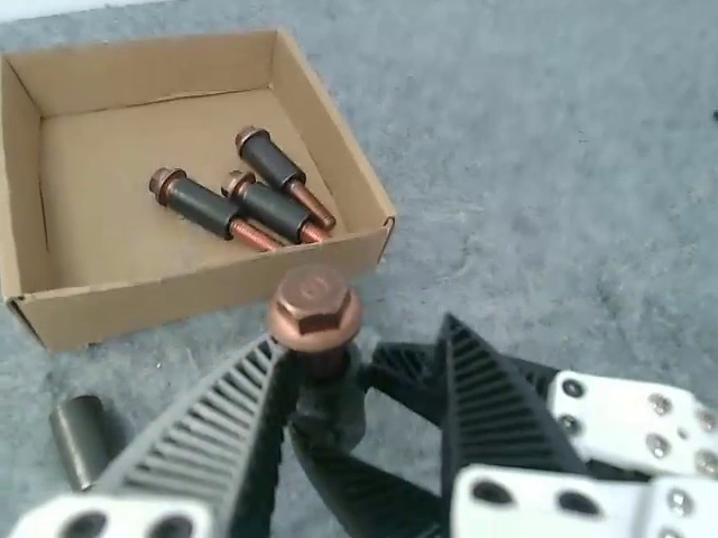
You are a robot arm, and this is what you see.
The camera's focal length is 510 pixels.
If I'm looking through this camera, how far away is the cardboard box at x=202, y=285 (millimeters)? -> Depth: 202 mm.
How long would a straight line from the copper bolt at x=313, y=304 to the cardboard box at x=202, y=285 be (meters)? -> Just about 0.110 m.
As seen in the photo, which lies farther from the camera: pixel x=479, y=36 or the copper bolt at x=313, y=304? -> I think pixel x=479, y=36.
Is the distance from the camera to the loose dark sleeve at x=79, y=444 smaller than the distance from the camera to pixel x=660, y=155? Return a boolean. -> true
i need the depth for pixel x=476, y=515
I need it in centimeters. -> Roughly 7.0 cm.
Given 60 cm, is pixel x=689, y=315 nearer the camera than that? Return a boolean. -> true
